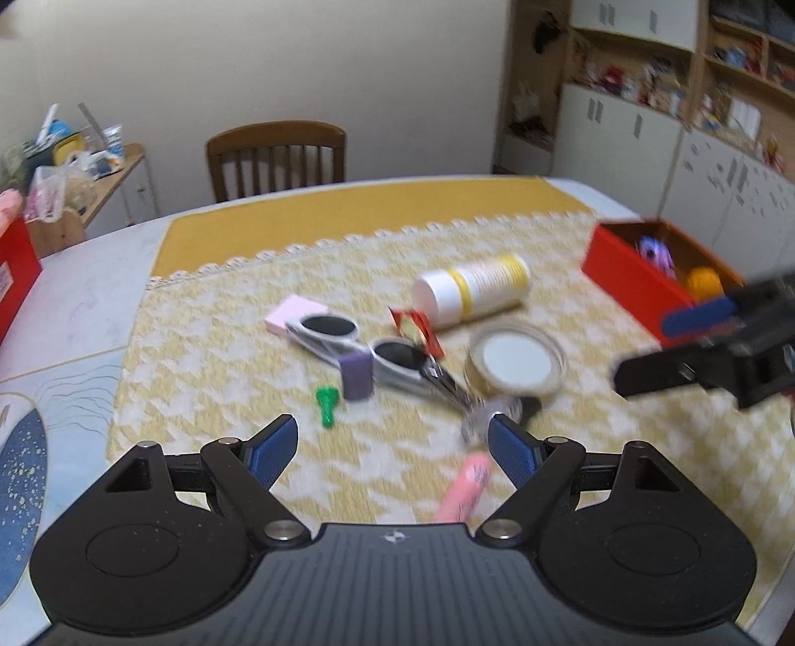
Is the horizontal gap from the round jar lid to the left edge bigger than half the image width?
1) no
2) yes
2
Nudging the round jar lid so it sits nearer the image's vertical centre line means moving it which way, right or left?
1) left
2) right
1
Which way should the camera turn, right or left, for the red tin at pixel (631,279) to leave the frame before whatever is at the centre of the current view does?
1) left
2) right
1
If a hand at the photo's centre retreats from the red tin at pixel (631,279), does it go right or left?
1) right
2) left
2
